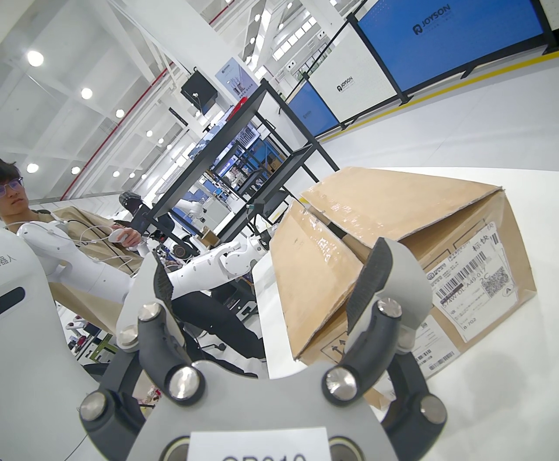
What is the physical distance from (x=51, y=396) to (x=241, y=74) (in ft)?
13.71

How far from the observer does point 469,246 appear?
0.590 ft

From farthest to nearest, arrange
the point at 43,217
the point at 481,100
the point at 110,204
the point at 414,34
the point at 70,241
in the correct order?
1. the point at 110,204
2. the point at 414,34
3. the point at 481,100
4. the point at 43,217
5. the point at 70,241

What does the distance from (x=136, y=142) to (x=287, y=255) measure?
618.3 centimetres

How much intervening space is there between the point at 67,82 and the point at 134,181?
240.5 centimetres

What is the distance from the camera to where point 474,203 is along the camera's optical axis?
0.17 m

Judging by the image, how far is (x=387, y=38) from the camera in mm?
2079

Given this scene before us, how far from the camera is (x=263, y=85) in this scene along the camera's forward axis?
0.84 metres

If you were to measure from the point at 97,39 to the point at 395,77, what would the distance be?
483.7 centimetres

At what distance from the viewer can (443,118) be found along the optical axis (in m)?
1.67

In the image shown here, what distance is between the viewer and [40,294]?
1.129 ft

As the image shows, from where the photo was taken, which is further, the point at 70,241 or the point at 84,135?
the point at 84,135

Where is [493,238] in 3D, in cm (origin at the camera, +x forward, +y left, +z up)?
(17.9, -20.3, -0.4)

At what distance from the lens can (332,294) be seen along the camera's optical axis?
8.59 inches

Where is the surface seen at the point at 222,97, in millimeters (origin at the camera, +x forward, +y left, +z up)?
(3540, 879, 2369)

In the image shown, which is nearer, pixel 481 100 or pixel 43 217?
pixel 43 217

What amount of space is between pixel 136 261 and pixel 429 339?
3.556ft

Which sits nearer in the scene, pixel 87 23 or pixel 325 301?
pixel 325 301

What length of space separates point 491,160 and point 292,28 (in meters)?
5.75

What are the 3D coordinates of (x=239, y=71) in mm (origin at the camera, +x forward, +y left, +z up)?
(3305, 549, 2670)

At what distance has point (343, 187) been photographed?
364 millimetres

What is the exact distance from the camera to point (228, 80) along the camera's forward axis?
3332 mm

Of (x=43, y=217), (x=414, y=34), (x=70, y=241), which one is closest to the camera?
(x=70, y=241)
